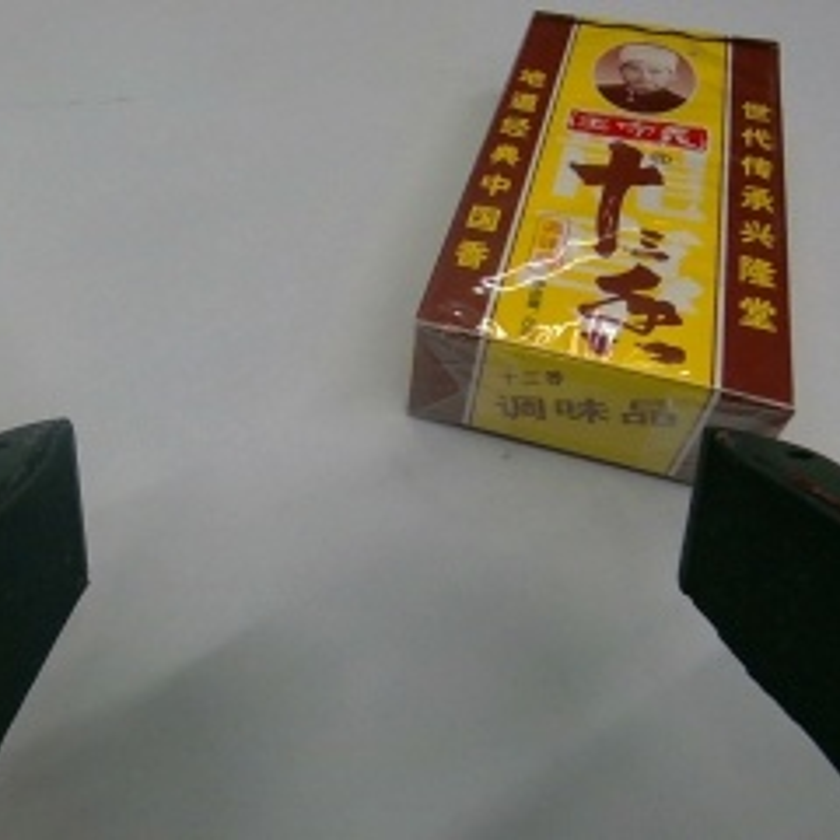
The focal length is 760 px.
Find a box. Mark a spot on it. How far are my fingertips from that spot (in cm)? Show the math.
Where the fingertips would meet: pixel (373, 470), depth ≈ 11.4 cm
Box: pixel (603, 316), depth ≈ 12.5 cm
Forward = object depth - fingertip depth = 12.5 - 11.4 = 1.1 cm
Right of the fingertips ≈ 3.9 cm
Down from the fingertips ≈ -2.5 cm
Straight-line distance = √(forward² + right² + down²) = √(1.1² + 3.9² + (-2.5)²) = 4.8 cm
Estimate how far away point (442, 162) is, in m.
0.19
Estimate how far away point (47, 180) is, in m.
0.19
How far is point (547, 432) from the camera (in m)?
0.13
